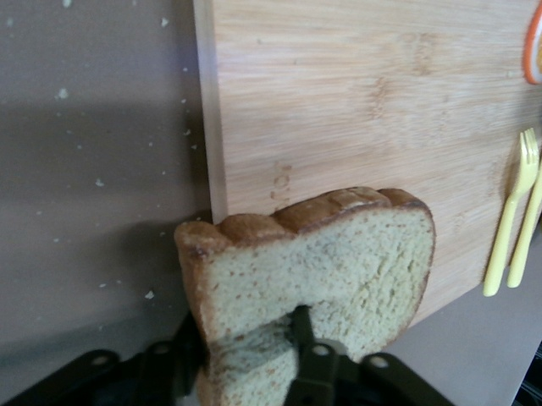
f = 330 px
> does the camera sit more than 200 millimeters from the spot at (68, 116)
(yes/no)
No
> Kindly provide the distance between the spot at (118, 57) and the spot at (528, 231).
352 millimeters
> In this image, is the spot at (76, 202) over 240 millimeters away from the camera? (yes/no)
No
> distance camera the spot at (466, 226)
242 millimeters
